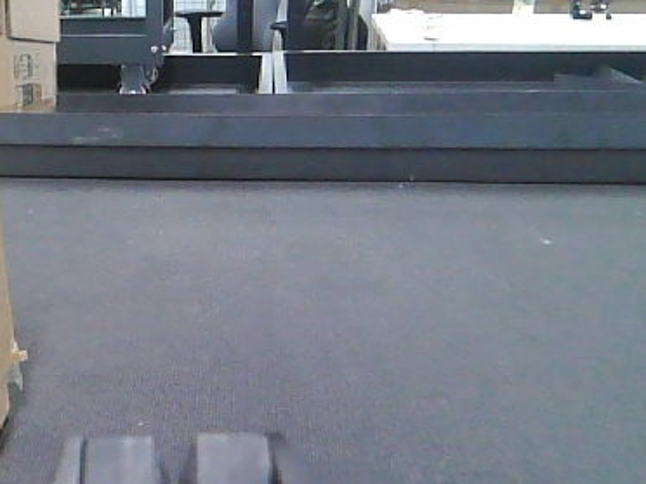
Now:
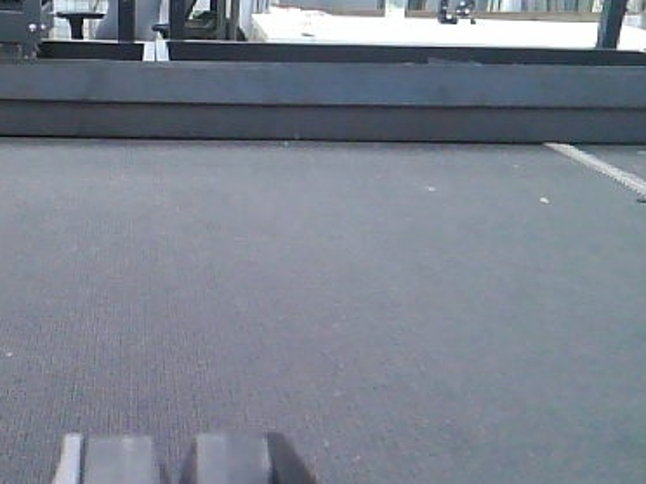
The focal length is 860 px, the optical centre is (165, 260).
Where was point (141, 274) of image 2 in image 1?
[258, 340]
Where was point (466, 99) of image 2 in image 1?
[588, 141]
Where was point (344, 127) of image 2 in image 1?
[460, 169]
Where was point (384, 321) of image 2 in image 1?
[489, 399]
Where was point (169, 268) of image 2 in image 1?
[284, 332]
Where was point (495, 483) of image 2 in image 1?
out of view
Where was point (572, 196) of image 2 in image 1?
out of view
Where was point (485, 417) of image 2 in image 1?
out of view
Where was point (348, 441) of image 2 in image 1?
out of view
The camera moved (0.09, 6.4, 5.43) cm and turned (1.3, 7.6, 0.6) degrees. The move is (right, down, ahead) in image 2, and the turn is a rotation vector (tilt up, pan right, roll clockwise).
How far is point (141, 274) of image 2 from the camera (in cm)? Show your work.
Same point in image 1: (258, 340)
Lens distortion: small
Without the rotation = (258, 340) rotated by (-1.3, -7.6, -0.6) degrees = (145, 359)
Parallax in y = 359 - 274 = 85 px
Pixels from centre = 359 - 260 = 99 px
Depth = (focal length · move down - pixels from centre · move ahead) / parallax = (860 · 6.4 - 99 · 5.43) / 85 = (5504 - 537.57) / 85 = 4966.43 / 85 = 58.4 cm
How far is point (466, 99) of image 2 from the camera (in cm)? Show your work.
Same point in image 1: (588, 141)
Lens distortion: small
Without the rotation = (588, 141) rotated by (-1.3, -7.6, -0.6) degrees = (452, 163)
Parallax in y = 163 - 99 = 64 px
Pixels from centre = 163 - 260 = -97 px
Depth = (focal length · move down - pixels from centre · move ahead) / parallax = (860 · 6.4 - (-97) · 5.43) / 64 = (5504 - (-526.71)) / 64 = 6030.71 / 64 = 94.2 cm
